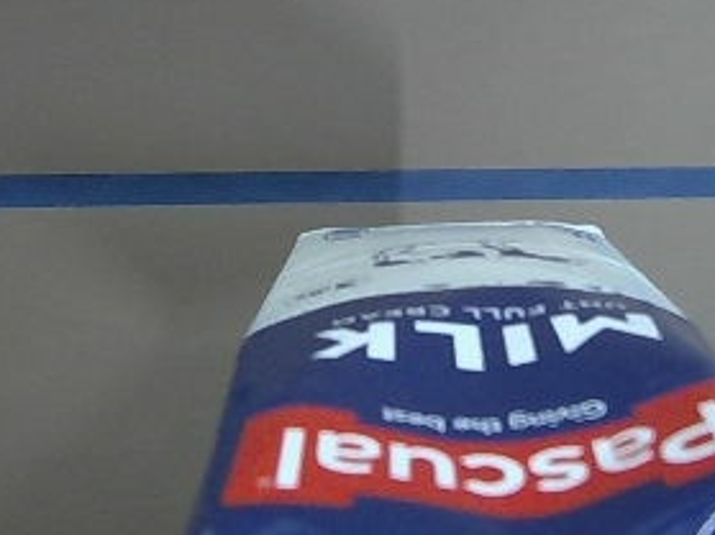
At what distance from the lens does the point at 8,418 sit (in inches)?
14.45

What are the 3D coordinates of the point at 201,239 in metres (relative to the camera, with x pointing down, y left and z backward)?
(-0.009, 0.047, -0.363)

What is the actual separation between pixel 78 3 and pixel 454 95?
0.115 meters

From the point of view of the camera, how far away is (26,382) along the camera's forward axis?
0.366 m

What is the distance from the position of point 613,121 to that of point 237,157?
11.8 cm

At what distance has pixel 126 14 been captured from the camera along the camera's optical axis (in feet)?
1.141

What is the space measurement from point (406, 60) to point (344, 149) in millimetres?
33

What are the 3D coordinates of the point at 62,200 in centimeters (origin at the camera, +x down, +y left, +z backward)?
(-2.0, 8.7, -35.6)

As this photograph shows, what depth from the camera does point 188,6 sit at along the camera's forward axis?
349 mm

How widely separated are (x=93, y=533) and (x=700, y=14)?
0.810 ft

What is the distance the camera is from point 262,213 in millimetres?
363

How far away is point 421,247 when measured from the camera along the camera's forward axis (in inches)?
9.58

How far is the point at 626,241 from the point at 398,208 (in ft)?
0.243

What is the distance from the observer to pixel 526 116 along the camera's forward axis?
14.39 inches

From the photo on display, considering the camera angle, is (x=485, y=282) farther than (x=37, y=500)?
No

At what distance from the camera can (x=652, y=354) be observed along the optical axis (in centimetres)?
18.3

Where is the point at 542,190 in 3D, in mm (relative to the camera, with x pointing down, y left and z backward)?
(-24, -58, -370)

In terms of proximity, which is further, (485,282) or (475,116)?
(475,116)

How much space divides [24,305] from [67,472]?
5.3cm

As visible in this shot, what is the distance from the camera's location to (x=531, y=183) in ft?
1.213
